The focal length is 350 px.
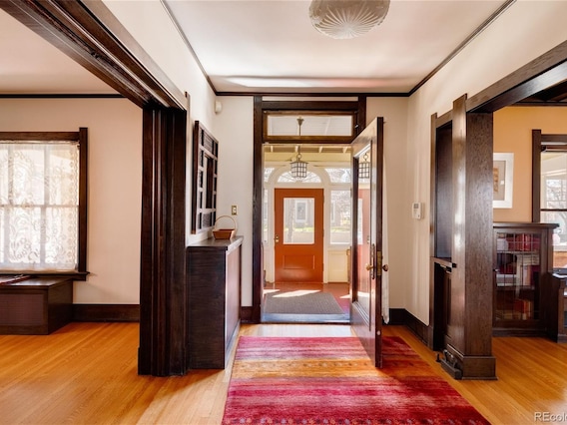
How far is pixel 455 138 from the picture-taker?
294 cm

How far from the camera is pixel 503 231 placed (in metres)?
3.86

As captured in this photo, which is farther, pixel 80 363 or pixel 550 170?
pixel 550 170

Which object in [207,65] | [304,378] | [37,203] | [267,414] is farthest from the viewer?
[37,203]

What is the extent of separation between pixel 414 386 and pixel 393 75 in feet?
9.62

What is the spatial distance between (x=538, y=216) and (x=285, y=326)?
3141 millimetres

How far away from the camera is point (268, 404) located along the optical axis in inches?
92.2

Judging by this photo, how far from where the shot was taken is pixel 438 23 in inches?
105

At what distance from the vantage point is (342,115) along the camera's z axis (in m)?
4.29

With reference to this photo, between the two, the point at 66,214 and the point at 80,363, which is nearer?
the point at 80,363

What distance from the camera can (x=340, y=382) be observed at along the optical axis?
8.75 feet

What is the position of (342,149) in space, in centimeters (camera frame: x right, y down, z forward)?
(112, -120, 661)

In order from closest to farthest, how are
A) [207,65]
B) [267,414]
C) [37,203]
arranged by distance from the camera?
[267,414], [207,65], [37,203]

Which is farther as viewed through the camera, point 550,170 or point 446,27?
point 550,170

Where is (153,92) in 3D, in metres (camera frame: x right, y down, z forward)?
(-0.87, -0.81, 2.34)

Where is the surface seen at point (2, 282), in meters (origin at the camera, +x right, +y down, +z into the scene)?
(-2.99, 0.75, 3.70)

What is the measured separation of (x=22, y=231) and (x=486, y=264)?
4.81 m

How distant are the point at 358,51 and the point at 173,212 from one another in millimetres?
2138

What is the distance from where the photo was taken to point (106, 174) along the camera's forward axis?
4.16 metres

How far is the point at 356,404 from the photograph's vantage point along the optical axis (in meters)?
2.36

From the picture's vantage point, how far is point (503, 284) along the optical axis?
153 inches

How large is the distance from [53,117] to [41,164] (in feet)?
1.89

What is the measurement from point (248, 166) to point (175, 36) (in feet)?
5.83
